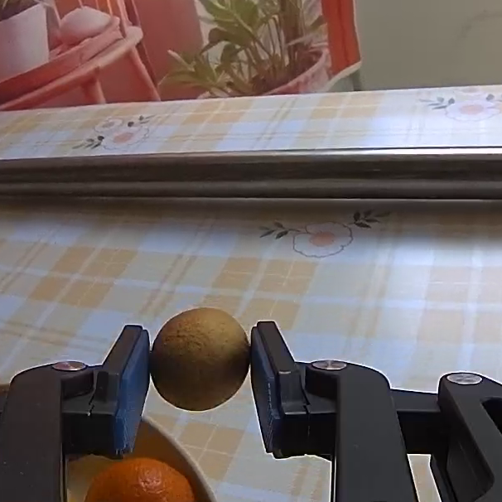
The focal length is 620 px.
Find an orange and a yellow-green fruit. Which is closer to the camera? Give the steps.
Orange: at (133, 483), depth ~ 17.5 cm
Yellow-green fruit: at (202, 352), depth ~ 12.3 cm
Depths: 12.3 < 17.5
Closer to the camera: yellow-green fruit
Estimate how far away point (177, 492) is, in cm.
17.3
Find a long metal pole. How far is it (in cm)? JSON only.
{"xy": [321, 172], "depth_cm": 33.2}
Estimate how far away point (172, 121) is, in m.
0.50
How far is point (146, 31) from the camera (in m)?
0.97
